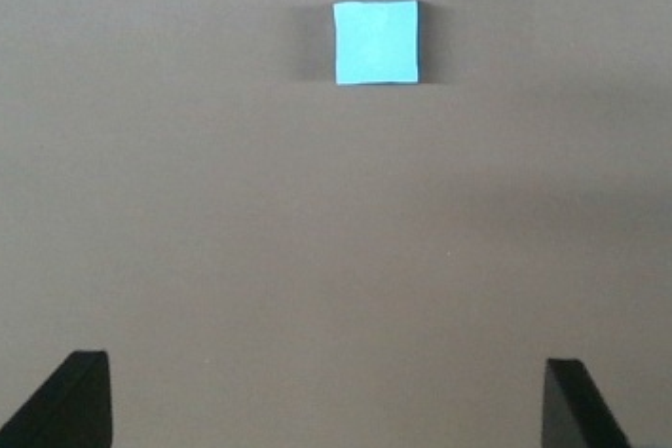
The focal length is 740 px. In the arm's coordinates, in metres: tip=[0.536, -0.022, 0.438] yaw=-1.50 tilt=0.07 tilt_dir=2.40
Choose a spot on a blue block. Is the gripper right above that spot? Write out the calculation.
Blue block: pixel (374, 33)
Where the gripper would land: (387, 126)
Offset right in the image ~ -0.006 m
Offset up in the image ~ 0.077 m
Image right, in the arm's axes = (cos(yaw), sin(yaw)) = (cos(-1.50), sin(-1.50)) = (0.071, -0.997)
Image up, in the arm's axes = (-sin(yaw), cos(yaw)) = (0.997, 0.071)
Move = offset right * image right + offset up * image up = -0.006 * (0.071, -0.997) + 0.077 * (0.997, 0.071) = (0.076, 0.011) m
New position = tip + move = (0.536, -0.022) + (0.076, 0.011) = (0.612, -0.011) m
Distance to move = sqrt(0.076**2 + 0.011**2) = 0.077 m
Lined up (within 0.02 m)? 0.077 >= 0.02, so no
